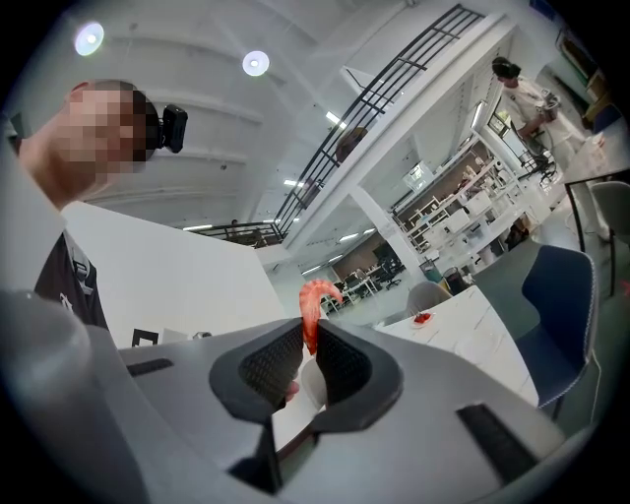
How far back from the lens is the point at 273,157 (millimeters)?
4399
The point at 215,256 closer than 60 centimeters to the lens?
No.
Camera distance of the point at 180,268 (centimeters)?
103.8
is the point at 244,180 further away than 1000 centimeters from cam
No.
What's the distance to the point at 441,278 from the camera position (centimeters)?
171.9
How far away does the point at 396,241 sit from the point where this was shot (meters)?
2.241
